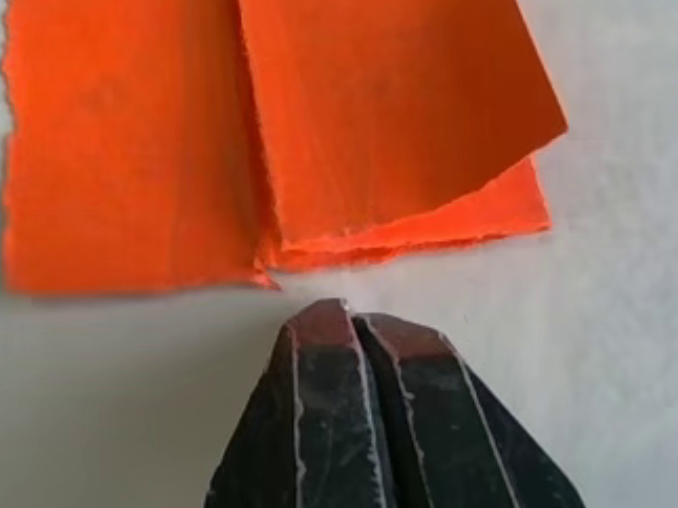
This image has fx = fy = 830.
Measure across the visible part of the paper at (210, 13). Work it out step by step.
Actual size ≈ 7.7 cm
Endpoints: (8, 16), (516, 10)
Size in the image = √((516 - 8)² + (16 - 10)²) = 508 px
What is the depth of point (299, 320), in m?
0.083
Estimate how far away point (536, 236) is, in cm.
10.8
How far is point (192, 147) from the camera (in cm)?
11.6
